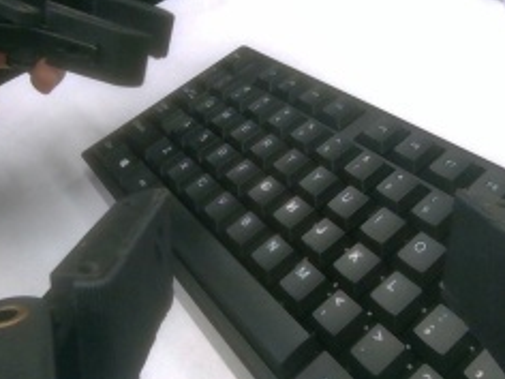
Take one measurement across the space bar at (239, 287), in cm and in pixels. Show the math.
Real size: about 1.7 cm
Endpoints: (219, 307), (251, 276)
Apparent size = sqrt((251 - 219)^2 + (307 - 276)^2) = 45 px
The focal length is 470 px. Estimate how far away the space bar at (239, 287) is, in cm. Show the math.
Depth = focal length * real size / apparent size = 470 * 1.7 / 45 = 17.8 cm
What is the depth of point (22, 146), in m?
0.325
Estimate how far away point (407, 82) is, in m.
0.274
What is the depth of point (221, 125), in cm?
25.2
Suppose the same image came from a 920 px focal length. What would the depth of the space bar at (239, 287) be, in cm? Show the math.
Depth = focal length * real size / apparent size = 920 * 1.7 / 45 = 34.8 cm
